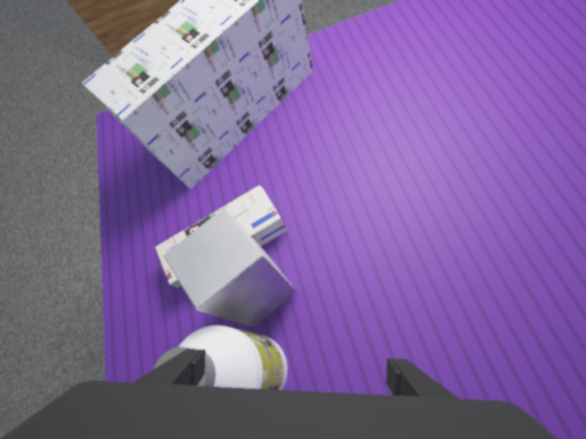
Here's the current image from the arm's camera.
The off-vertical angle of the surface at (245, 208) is 90 degrees.
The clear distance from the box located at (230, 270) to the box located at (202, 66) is 12.4 cm.
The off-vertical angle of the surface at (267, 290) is 0 degrees.
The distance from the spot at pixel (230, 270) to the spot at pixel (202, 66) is 19.3 cm.
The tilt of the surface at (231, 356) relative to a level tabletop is 59 degrees.
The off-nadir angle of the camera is 25 degrees.
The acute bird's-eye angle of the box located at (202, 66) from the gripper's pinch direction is 49 degrees.
